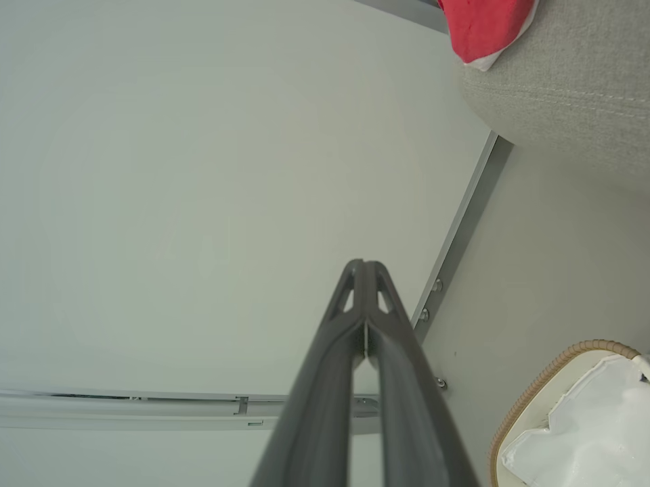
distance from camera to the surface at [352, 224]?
Approximately 75.8 cm.
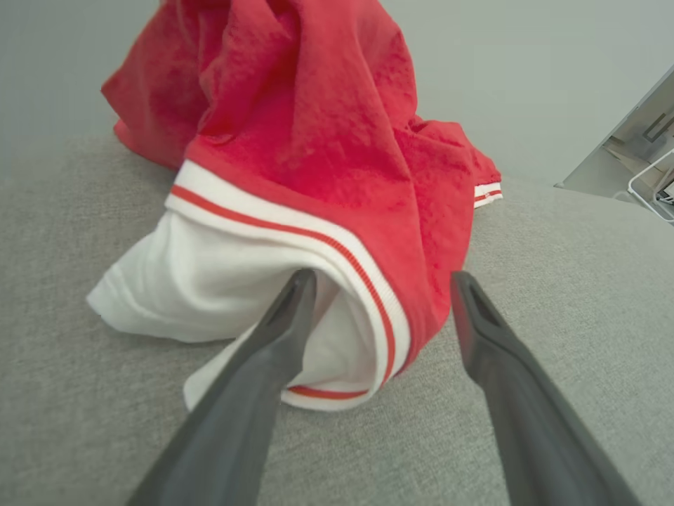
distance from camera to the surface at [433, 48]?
Approximately 55.7 cm.
